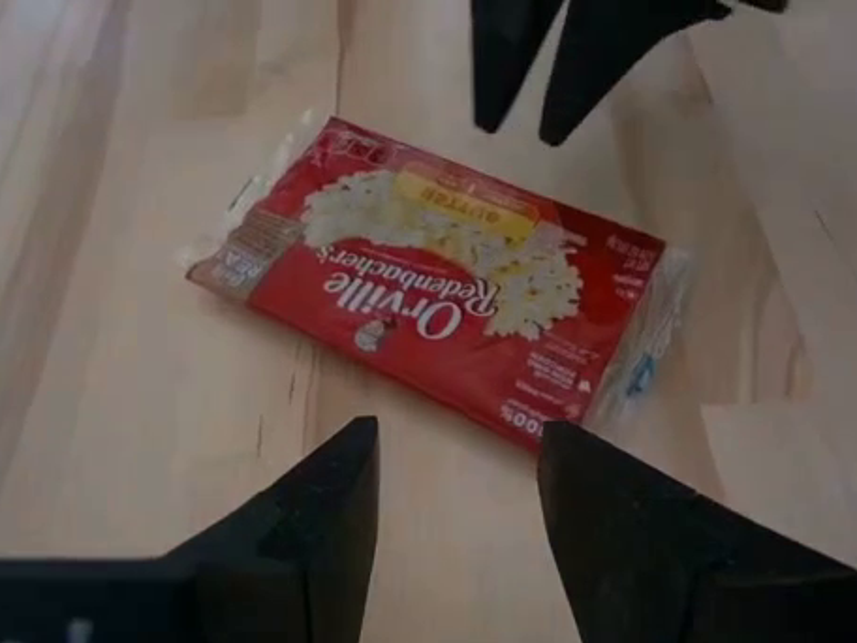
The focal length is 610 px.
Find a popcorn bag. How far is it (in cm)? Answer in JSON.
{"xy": [472, 284], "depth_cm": 22.9}
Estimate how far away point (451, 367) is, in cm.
21.5
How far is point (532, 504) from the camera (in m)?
0.204
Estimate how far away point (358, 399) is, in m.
0.226
